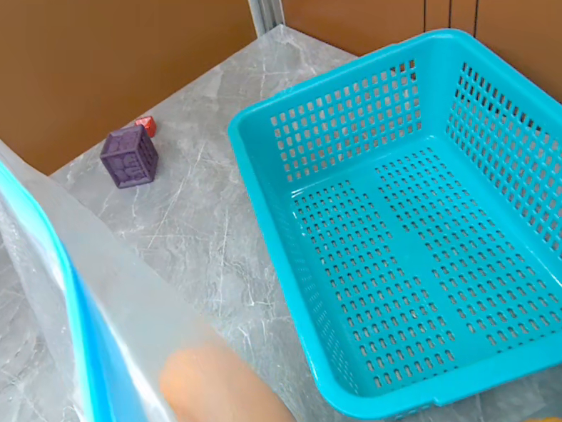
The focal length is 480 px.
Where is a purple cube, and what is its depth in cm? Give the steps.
Location: (128, 149)
Opposite edges: (119, 130), (140, 183)
Apparent size = sqrt((140 - 119)^2 + (183 - 130)^2) = 57 px
Actual size ≈ 7.4 cm
Distance = focal length * actual size / apparent size = 480 * 7.4 / 57 = 62.3 cm
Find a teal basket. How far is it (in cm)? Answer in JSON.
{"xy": [475, 241], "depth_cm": 46.0}
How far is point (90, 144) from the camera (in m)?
0.83
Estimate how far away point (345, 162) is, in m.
0.56
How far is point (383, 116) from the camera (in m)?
0.54
